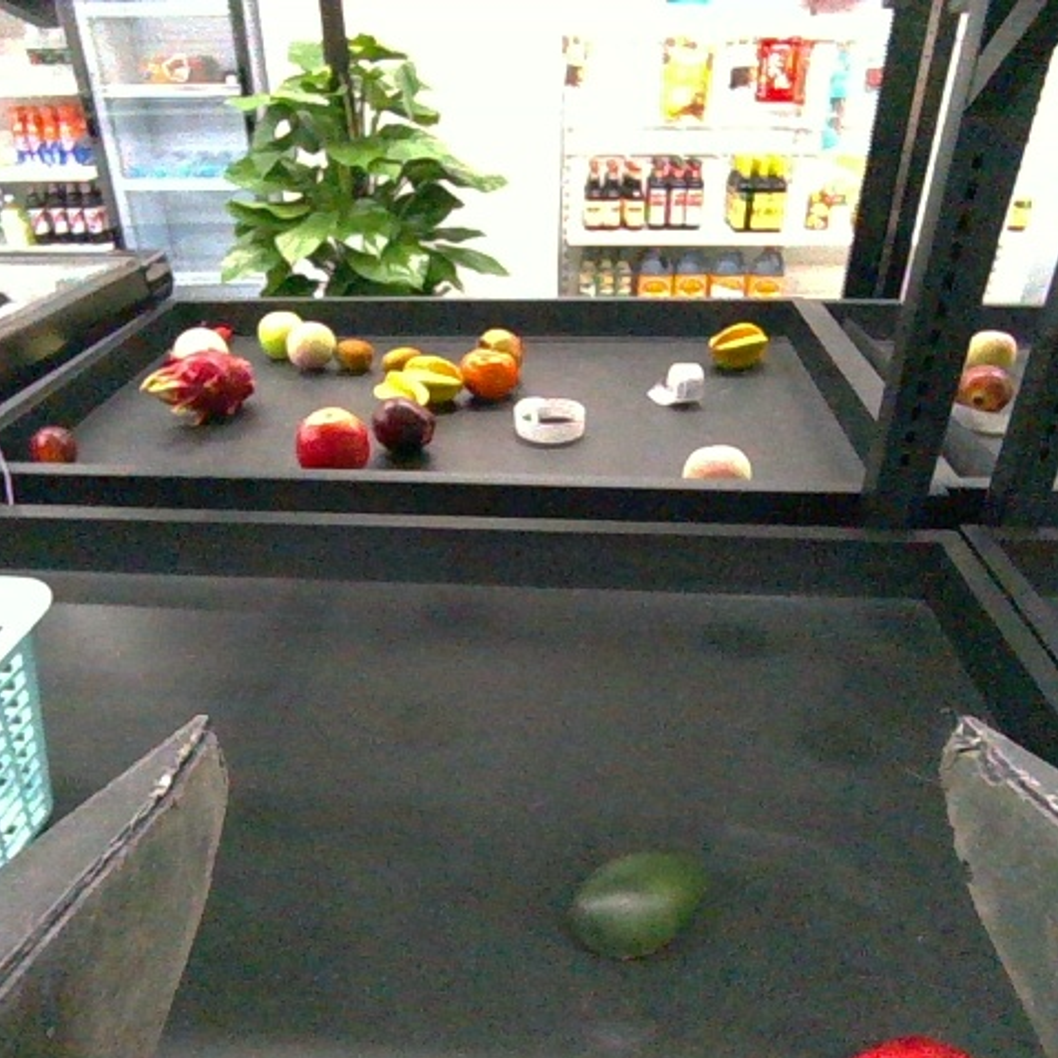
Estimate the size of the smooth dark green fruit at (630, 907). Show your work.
Actual span: about 8.5 cm
Opposite edges: (590, 948), (684, 854)
Apparent span = sqrt((684 - 590)^2 + (948 - 854)^2) = 133 px
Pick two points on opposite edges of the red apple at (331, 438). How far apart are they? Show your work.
Actual span: about 9.0 cm
Opposite edges: (297, 438), (368, 438)
Apparent span = 368 - 297 = 71 px
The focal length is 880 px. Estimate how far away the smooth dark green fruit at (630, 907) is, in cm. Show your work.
Distance from the camera = focal length * actual span / apparent span = 880 * 8.5 / 133 = 56.2 cm
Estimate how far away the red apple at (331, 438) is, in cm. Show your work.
Distance from the camera = focal length * actual span / apparent span = 880 * 9.0 / 71 = 111.5 cm
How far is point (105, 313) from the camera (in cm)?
155.4
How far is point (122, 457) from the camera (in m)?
1.22
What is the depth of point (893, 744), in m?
0.70
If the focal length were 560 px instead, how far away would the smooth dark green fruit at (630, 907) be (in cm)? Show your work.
Distance from the camera = focal length * actual span / apparent span = 560 * 8.5 / 133 = 35.8 cm
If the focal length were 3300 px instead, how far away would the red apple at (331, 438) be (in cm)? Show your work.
Distance from the camera = focal length * actual span / apparent span = 3300 * 9.0 / 71 = 418.3 cm
